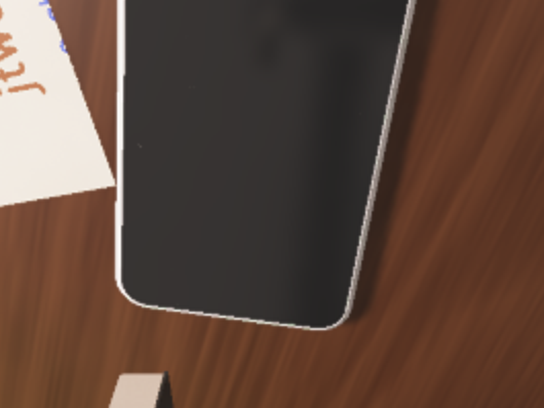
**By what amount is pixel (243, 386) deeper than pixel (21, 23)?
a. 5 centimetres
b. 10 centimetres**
a

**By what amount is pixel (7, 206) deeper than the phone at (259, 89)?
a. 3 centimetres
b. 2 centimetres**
a

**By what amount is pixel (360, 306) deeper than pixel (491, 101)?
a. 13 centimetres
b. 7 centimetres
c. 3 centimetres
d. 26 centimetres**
c

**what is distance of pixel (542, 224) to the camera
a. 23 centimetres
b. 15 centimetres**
a

